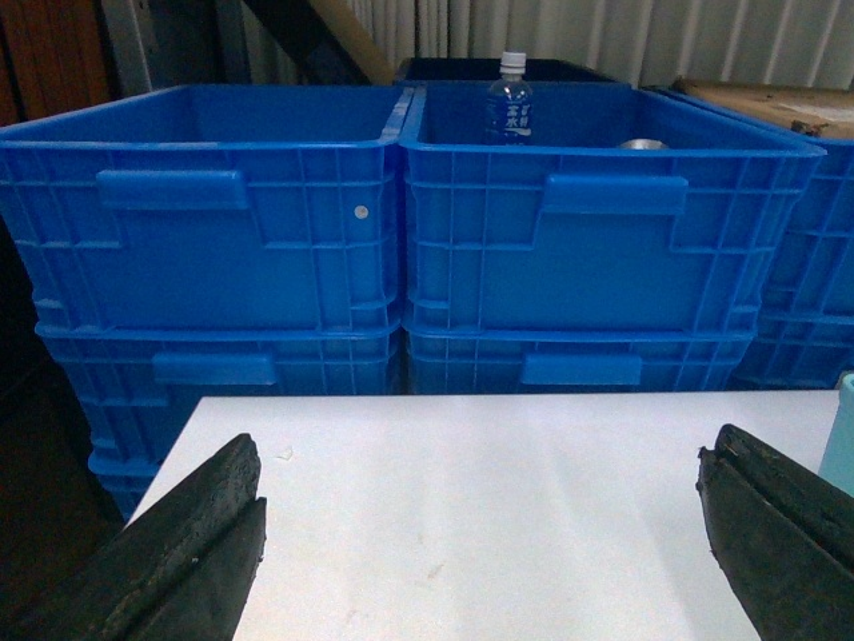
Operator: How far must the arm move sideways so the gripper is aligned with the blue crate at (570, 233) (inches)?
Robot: right by 3.8 inches
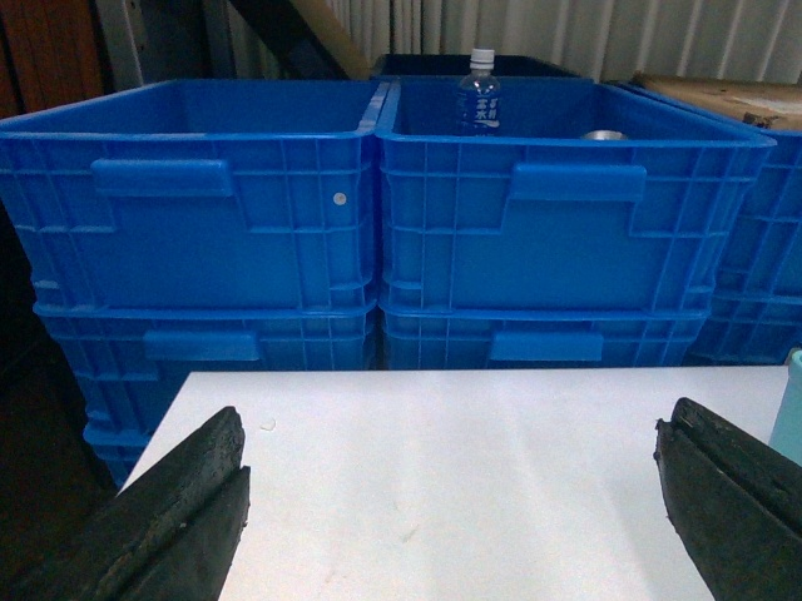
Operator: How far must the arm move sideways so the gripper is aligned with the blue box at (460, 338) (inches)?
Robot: right by 1.5 inches
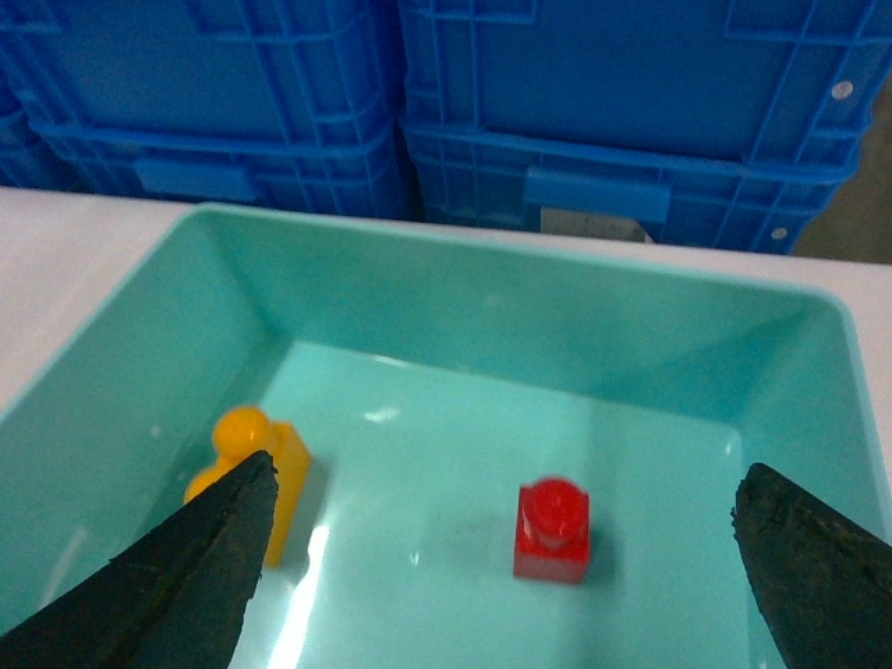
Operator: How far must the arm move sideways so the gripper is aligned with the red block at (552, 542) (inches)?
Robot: right by 1.1 inches
